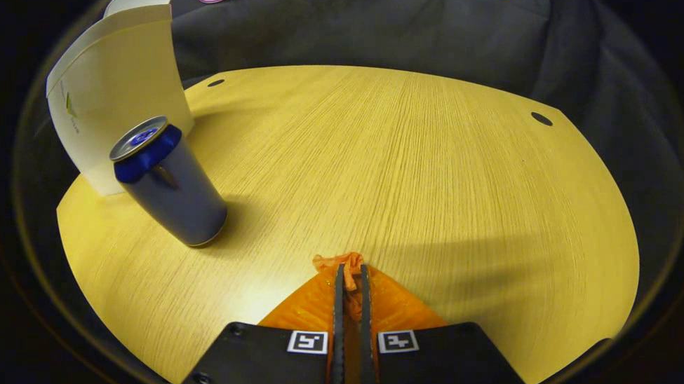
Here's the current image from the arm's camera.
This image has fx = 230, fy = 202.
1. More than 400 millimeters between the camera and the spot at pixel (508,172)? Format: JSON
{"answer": false}
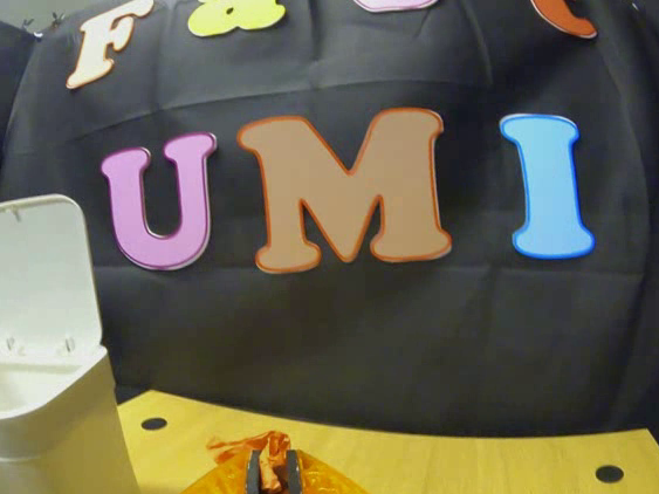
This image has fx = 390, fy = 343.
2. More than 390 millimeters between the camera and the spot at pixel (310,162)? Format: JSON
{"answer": true}
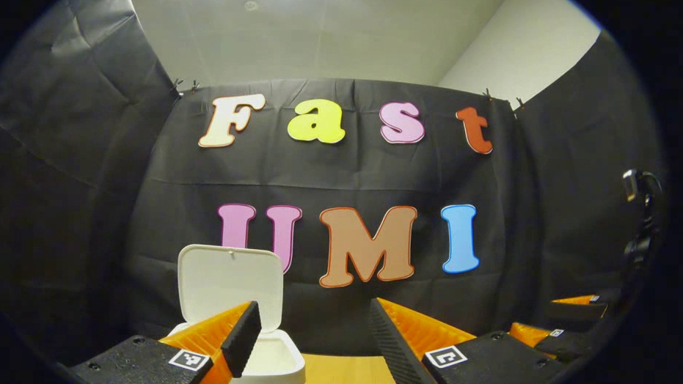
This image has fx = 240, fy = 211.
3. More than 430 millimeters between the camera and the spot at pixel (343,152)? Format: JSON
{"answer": true}
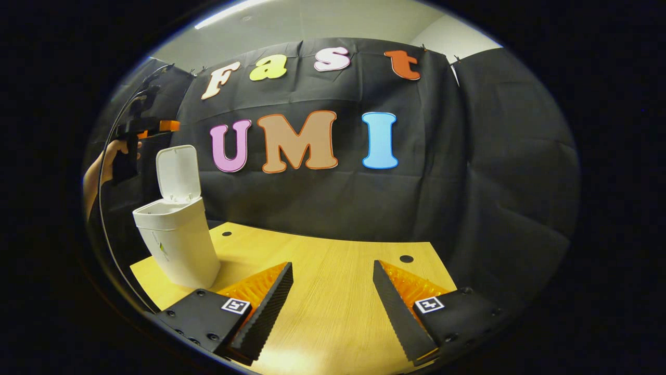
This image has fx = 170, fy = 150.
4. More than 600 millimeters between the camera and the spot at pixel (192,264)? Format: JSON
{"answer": false}
